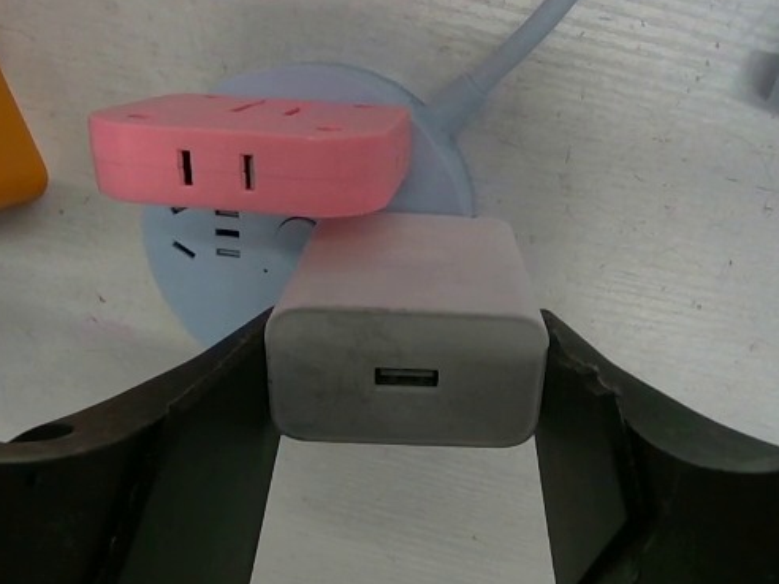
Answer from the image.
The arm sets a ruler down so it separates the white charger plug at 407,336 from the round blue socket hub at 224,265. Which side of the ruler is the round blue socket hub at 224,265 on in the image, left or right?
left
A laser rangefinder at the camera fires one pulse that strikes both the round blue socket hub at 224,265 and the white charger plug at 407,336. Does the reflection off the round blue socket hub at 224,265 come back later?
yes
Suppose a cable pulls the round blue socket hub at 224,265 and the pink adapter at 315,159 toward the lens at the same speed. Does the pink adapter at 315,159 arrive first?
yes
In a left-right flipped copy of this picture, which side would the white charger plug at 407,336 be on relative to the round blue socket hub at 224,265, right or left?
left
